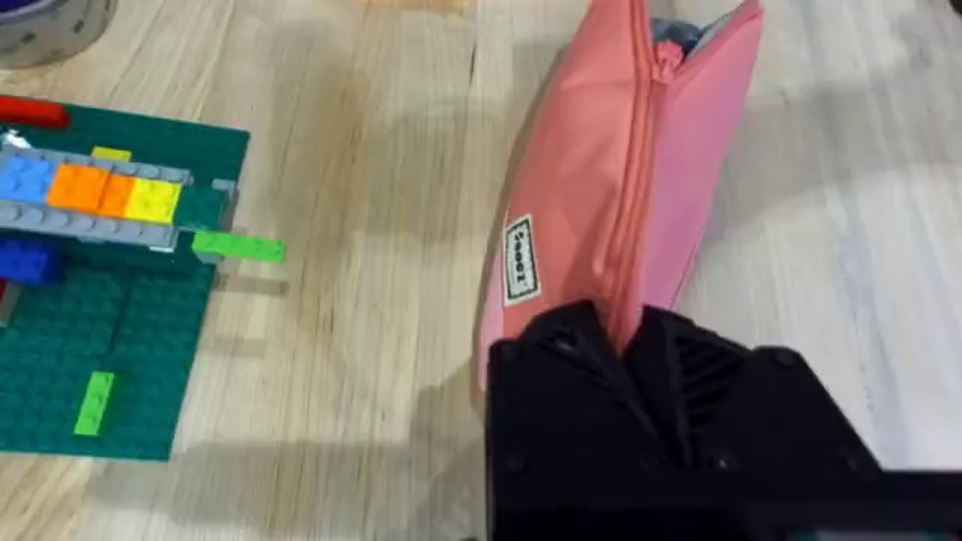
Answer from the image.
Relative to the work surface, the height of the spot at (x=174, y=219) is 5.6 cm.
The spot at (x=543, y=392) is 14.2 cm above the work surface.
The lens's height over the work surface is 25.3 cm.
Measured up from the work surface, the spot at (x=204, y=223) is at 5.6 cm.
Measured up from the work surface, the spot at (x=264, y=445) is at 0.0 cm.
